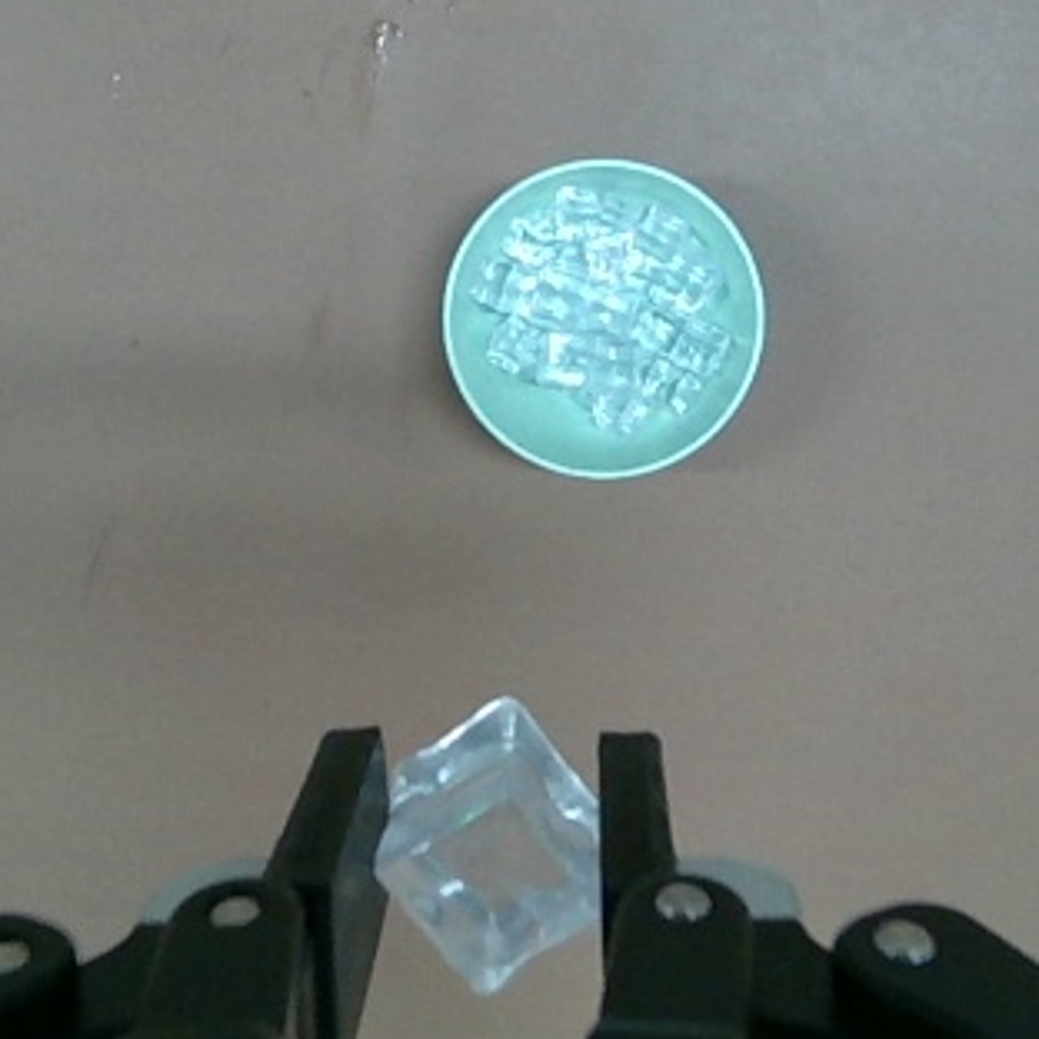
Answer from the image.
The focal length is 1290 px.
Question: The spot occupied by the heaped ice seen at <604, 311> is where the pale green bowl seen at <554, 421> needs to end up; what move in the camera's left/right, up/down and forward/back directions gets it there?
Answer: Right by 2.2 cm, up by 4.9 cm, back by 0.6 cm

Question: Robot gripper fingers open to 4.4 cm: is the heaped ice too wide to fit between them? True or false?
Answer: True

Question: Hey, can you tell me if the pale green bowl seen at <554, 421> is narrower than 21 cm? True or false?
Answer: True

